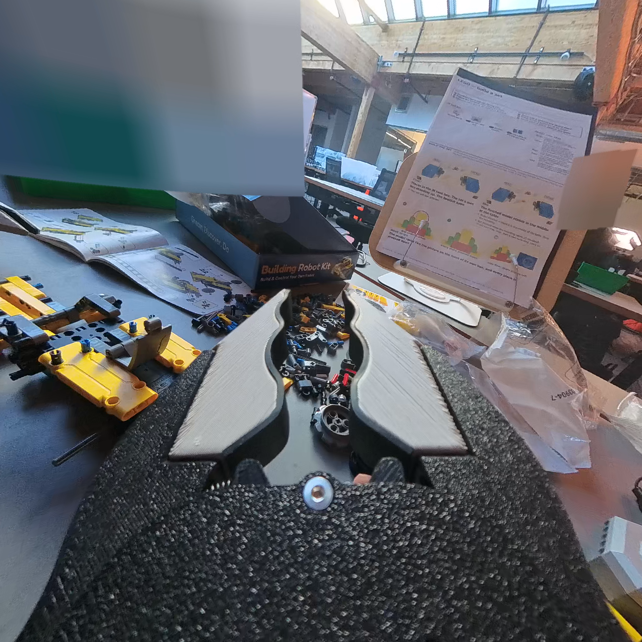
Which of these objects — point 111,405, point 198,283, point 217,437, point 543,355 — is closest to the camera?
point 217,437

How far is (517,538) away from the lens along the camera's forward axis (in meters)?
0.049

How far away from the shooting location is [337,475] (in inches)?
7.71

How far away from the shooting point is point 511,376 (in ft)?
0.966

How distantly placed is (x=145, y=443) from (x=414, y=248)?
1.677 ft

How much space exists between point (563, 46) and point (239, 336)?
7054 mm

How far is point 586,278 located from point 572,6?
5682 millimetres

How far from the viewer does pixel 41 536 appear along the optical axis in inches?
5.06

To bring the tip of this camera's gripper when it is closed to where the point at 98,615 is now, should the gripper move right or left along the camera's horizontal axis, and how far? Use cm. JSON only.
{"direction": "left", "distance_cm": 3.1}

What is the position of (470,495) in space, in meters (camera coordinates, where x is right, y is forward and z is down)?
(0.031, 0.055, 0.036)

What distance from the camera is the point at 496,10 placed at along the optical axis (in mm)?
4836

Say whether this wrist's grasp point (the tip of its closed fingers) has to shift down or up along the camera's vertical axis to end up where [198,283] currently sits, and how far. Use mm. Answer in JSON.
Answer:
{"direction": "up", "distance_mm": 37}

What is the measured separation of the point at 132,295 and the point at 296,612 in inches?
13.78

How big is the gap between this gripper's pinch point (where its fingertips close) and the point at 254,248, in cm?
32.8

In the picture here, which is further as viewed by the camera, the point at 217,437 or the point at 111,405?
the point at 111,405

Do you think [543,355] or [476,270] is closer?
[543,355]

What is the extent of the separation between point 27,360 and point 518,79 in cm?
726.2

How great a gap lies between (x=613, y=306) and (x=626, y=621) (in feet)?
5.085

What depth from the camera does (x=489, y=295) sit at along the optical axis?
1.520ft

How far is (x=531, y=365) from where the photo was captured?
11.04 inches

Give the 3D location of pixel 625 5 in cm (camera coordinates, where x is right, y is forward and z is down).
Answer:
(294.0, 260.1, -304.9)

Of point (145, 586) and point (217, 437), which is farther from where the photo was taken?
point (217, 437)

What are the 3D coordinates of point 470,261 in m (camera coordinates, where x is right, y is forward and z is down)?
(0.270, 0.485, -0.108)

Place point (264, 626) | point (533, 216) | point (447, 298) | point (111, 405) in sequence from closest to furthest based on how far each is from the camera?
point (264, 626) < point (111, 405) < point (533, 216) < point (447, 298)

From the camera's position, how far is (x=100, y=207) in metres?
0.504

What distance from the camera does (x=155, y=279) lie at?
338 mm

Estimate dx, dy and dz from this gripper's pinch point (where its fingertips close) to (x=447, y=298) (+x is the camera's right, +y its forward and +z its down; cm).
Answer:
(28.9, 46.4, -3.8)
